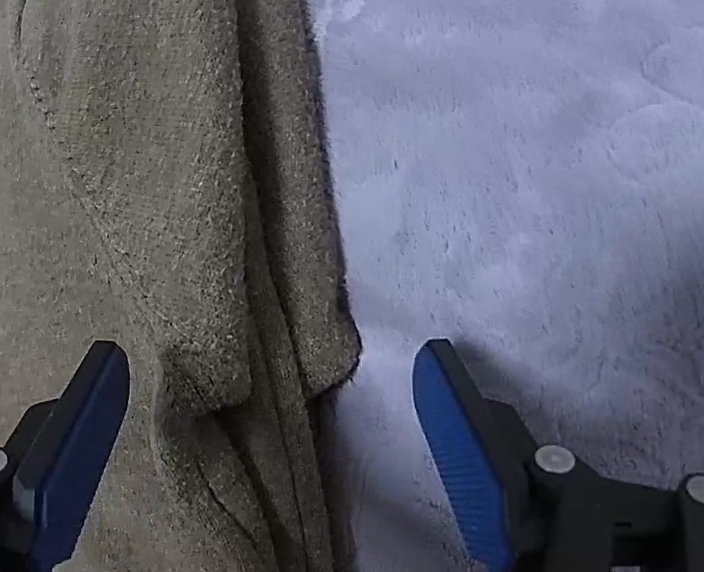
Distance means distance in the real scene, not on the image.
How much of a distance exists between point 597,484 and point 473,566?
73 millimetres

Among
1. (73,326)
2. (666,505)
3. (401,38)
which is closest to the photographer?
(666,505)

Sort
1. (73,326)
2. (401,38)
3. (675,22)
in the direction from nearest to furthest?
(675,22)
(401,38)
(73,326)

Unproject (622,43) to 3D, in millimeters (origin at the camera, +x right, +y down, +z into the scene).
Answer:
(69, -56, 116)

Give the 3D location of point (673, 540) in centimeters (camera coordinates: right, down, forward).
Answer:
(5.1, 4.0, 6.9)

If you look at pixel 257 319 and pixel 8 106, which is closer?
pixel 257 319

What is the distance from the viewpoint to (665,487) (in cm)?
11.5

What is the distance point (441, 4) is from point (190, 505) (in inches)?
5.96

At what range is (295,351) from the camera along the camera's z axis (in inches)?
6.11

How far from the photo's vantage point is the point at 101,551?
0.16 metres

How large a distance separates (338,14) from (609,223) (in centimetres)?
9.7

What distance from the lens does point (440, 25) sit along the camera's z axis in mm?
137

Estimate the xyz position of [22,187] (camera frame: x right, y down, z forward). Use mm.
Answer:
(-126, -35, 185)

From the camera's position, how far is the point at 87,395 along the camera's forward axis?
9.6 cm

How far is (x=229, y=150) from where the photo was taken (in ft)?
0.47

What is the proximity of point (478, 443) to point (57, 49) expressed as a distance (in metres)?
0.18

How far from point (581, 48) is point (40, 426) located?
144 millimetres

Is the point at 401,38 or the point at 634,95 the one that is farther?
the point at 401,38

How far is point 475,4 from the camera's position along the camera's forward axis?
13.2 cm

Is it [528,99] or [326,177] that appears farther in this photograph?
[326,177]

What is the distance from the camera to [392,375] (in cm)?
14.9

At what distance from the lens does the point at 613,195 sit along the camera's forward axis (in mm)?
121

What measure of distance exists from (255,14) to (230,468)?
0.13 m
